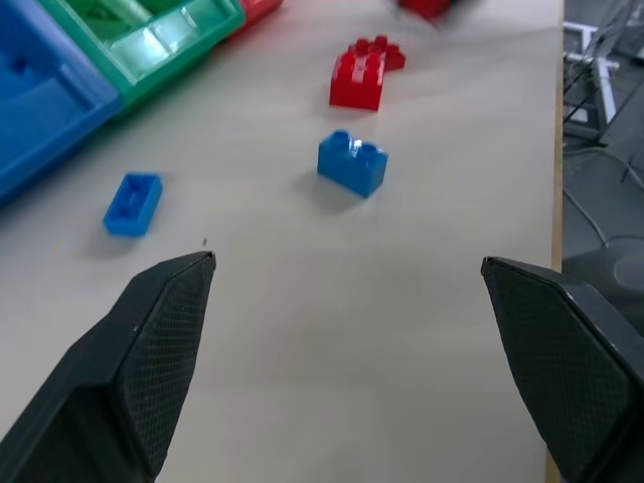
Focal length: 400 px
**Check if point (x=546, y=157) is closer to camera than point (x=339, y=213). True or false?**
False.

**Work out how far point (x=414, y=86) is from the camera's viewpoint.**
Maybe 277 millimetres.

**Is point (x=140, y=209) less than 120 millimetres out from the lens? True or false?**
False.

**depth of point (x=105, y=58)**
It's about 202 millimetres away.

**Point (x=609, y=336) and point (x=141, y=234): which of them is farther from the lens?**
Point (x=141, y=234) sits farther back.

